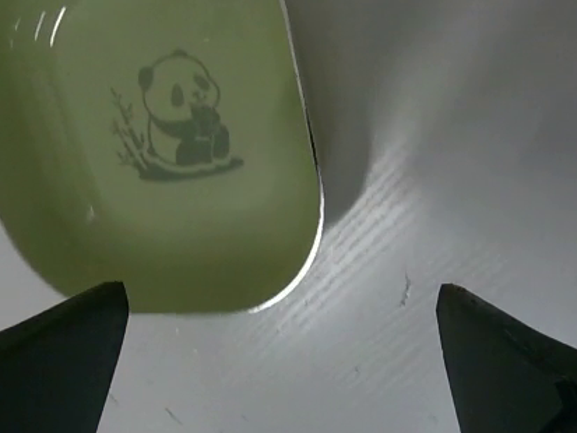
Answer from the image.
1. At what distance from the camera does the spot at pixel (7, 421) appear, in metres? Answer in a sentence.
The spot at pixel (7, 421) lies at roughly 0.090 m from the camera.
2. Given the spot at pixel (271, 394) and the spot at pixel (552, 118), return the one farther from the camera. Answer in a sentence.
Between the spot at pixel (271, 394) and the spot at pixel (552, 118), the object deeper in the scene is the spot at pixel (271, 394).
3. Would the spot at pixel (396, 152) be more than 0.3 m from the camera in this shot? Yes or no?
No
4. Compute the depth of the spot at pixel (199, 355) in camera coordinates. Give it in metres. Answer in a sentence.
Along the camera's viewing axis, the spot at pixel (199, 355) is 0.260 m out.
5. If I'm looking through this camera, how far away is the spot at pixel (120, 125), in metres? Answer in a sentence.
The distance from the camera to the spot at pixel (120, 125) is 0.228 m.
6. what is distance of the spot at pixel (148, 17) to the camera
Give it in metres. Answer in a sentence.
By my estimate, the spot at pixel (148, 17) is 0.208 m from the camera.
